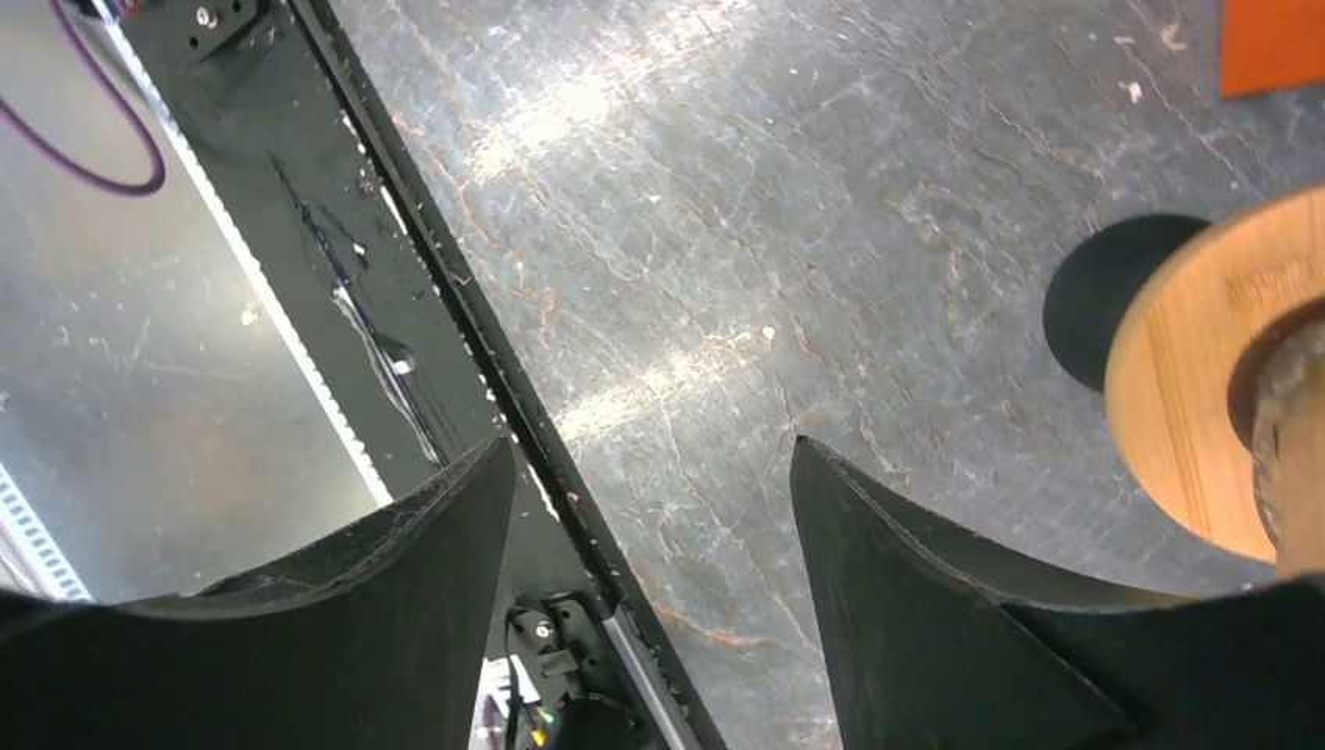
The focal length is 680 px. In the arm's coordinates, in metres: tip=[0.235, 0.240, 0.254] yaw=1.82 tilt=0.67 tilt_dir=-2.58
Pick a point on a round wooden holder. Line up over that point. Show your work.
Round wooden holder: pixel (1203, 391)
Going straight down, the gripper lands at: (756, 301)
Offset right in the picture: about 0.152 m
Offset up in the picture: about -0.003 m
Picture right, in the arm's axes = (cos(yaw), sin(yaw)) = (cos(1.82), sin(1.82)) = (-0.247, 0.969)
Picture up, in the arm's axes = (-sin(yaw), cos(yaw)) = (-0.969, -0.247)
Move = offset right * picture right + offset up * picture up = 0.152 * (-0.247, 0.969) + (-0.003) * (-0.969, -0.247) = (-0.035, 0.148) m
New position = tip + move = (0.235, 0.240) + (-0.035, 0.148) = (0.200, 0.388) m
Length of the move = sqrt((-0.035)^2 + 0.148^2) = 0.152 m
Lined up to begin with (within 0.02 m)? 0.152 >= 0.02, so no
